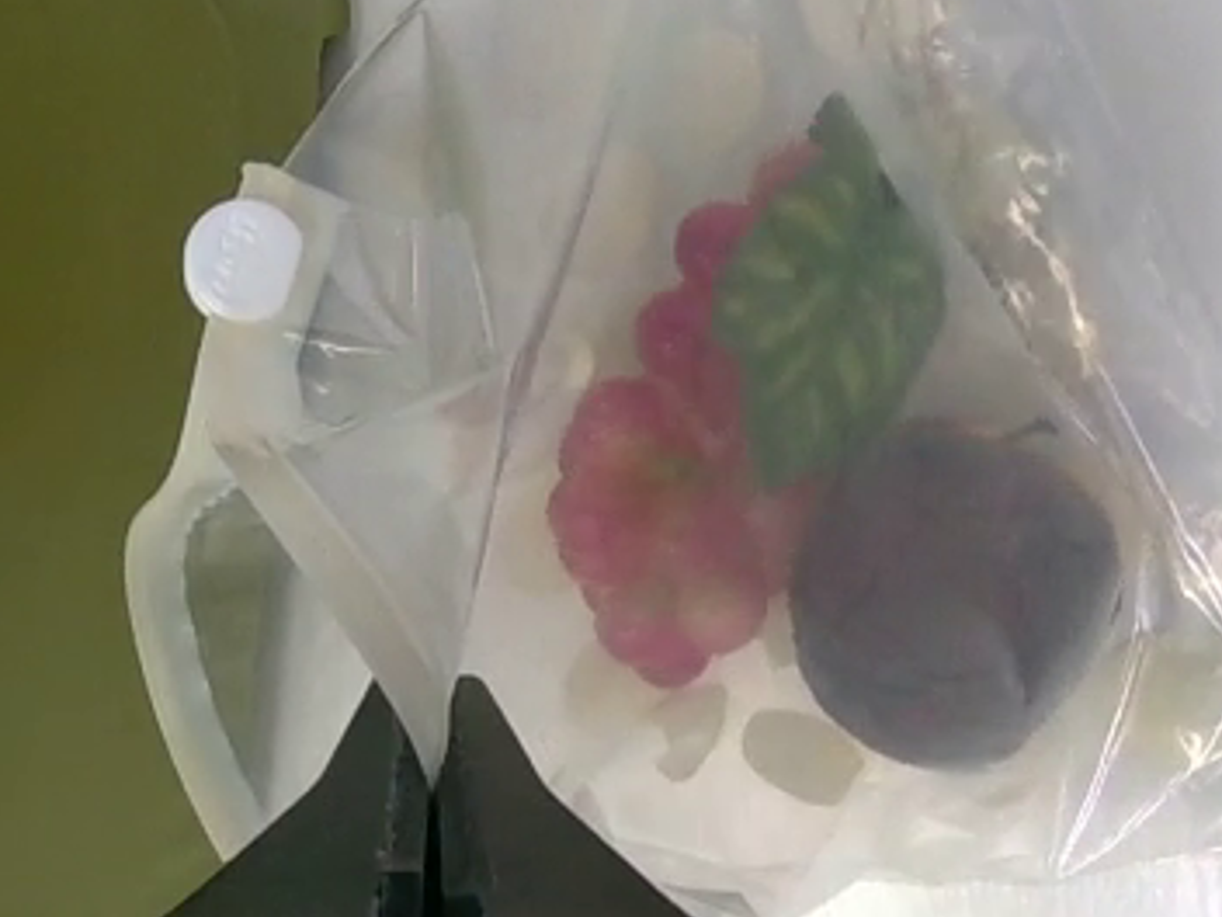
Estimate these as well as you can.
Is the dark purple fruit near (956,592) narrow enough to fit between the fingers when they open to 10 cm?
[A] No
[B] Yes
B

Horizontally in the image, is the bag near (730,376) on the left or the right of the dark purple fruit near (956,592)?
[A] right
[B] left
B

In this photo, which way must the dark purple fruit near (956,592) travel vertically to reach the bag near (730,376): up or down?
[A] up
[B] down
A

